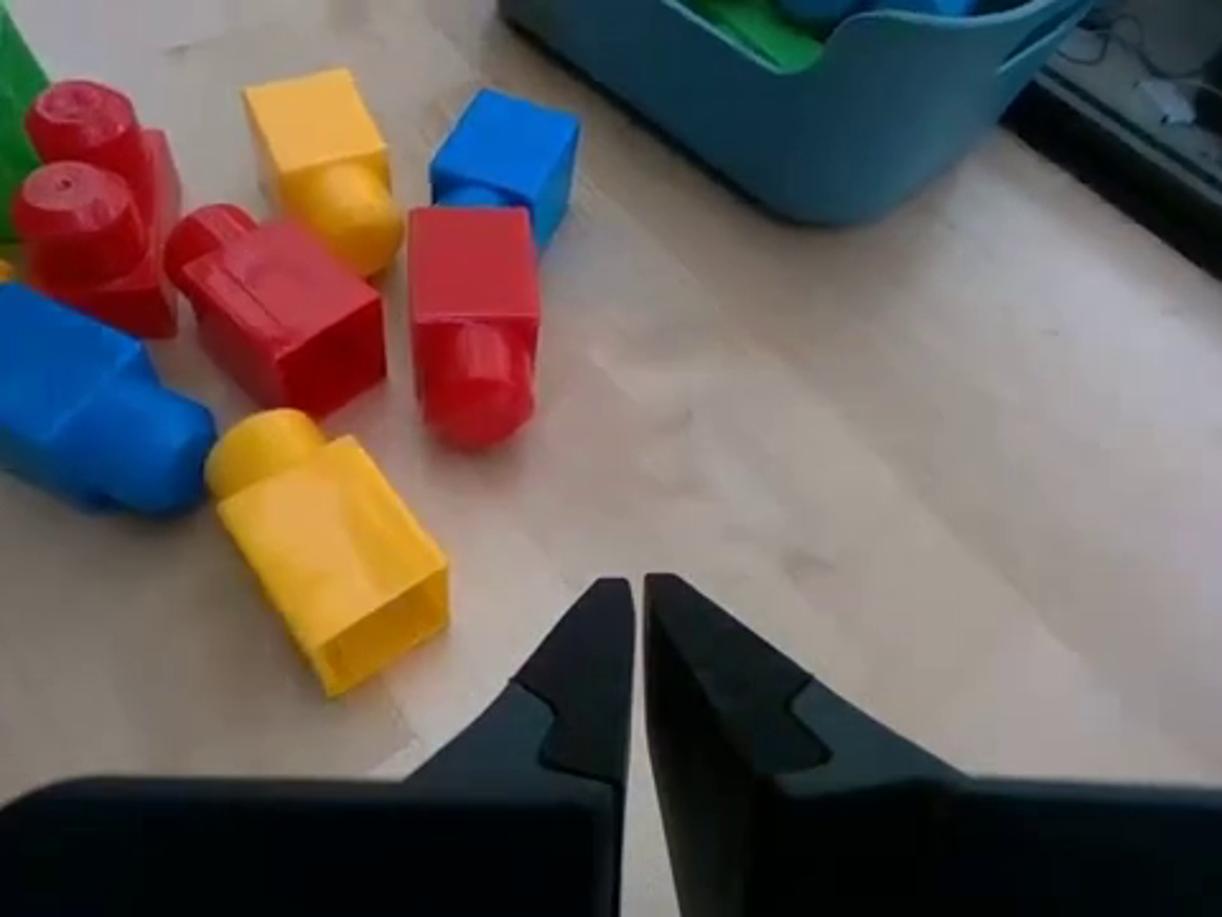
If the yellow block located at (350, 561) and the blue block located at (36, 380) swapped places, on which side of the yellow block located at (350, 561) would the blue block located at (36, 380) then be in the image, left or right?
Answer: Right
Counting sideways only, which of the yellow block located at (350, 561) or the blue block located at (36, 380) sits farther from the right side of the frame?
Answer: The blue block
